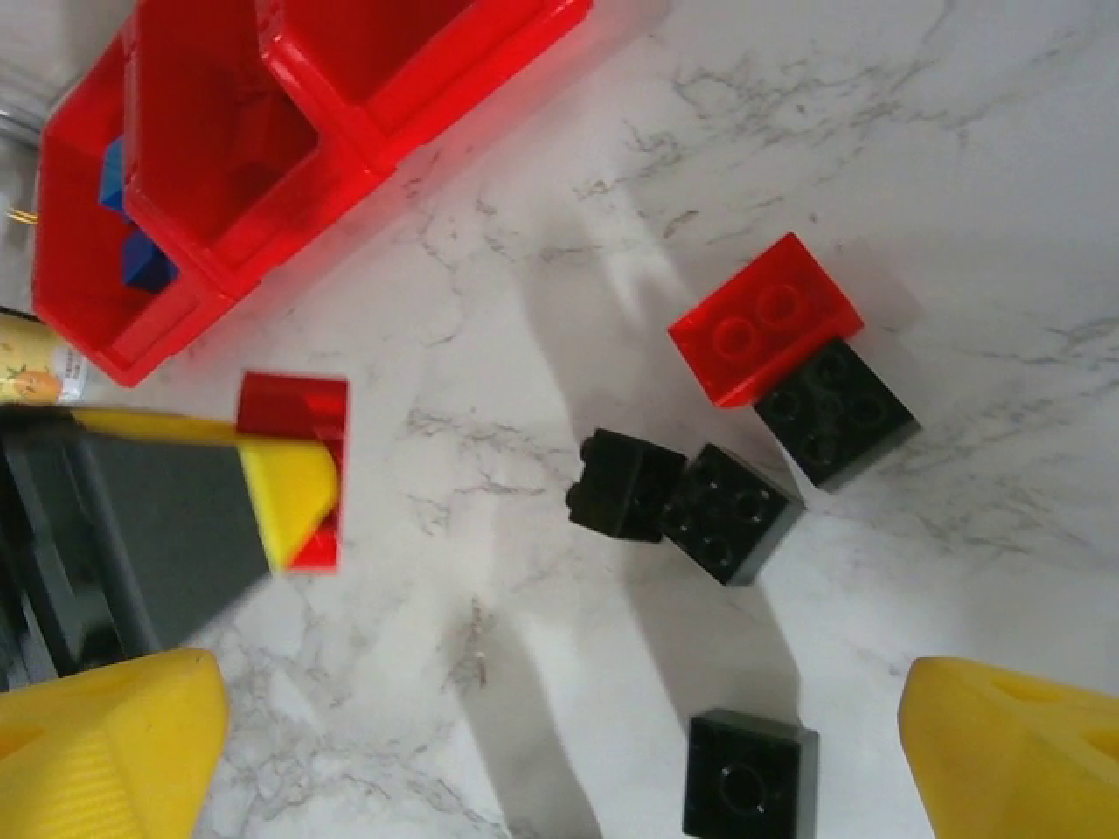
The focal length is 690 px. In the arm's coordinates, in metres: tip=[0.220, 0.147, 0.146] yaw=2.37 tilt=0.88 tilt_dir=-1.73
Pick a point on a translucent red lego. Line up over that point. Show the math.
Translucent red lego: pixel (759, 327)
Where the gripper would land: (829, 643)
Error right in the picture ≈ -0.006 m
Error up in the picture ≈ 0.093 m
Picture right, in the arm's axes = (cos(yaw), sin(yaw)) = (cos(2.37), sin(2.37)) = (-0.717, 0.697)
Picture up, in the arm's axes = (-sin(yaw), cos(yaw)) = (-0.697, -0.717)
Move = error right · picture right + error up · picture up = -0.006 · (-0.717, 0.697) + 0.093 · (-0.697, -0.717) = (-0.061, -0.071) m
Goal = tip + move = (0.220, 0.147) + (-0.061, -0.071) = (0.159, 0.076) m
Distance to move = √((-0.061)² + (-0.071)²) = 0.094 m
Already lined up (within 0.02 m)? 0.094 ≥ 0.02, so no
